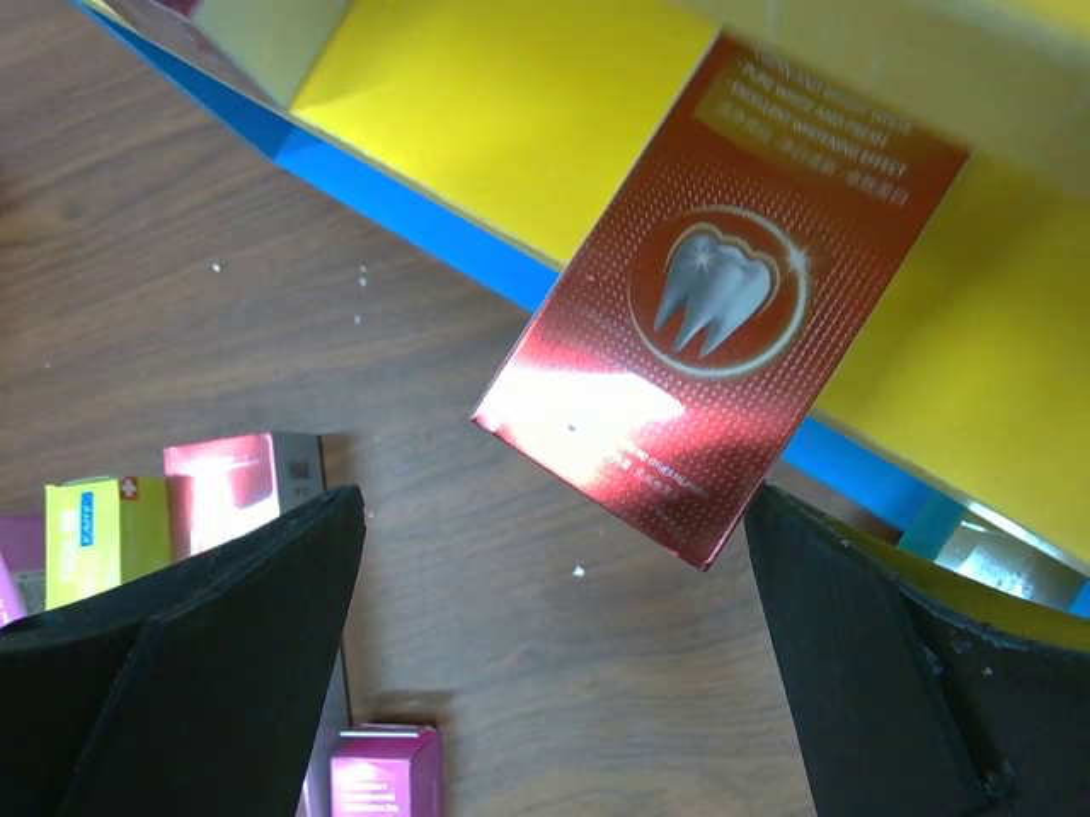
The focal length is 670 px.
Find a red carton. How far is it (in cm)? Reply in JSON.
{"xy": [694, 327], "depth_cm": 13.3}
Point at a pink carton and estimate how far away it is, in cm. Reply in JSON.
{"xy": [387, 766], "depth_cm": 28.4}
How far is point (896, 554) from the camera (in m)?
0.101
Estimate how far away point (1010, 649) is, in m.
0.062
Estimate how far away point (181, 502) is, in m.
0.299
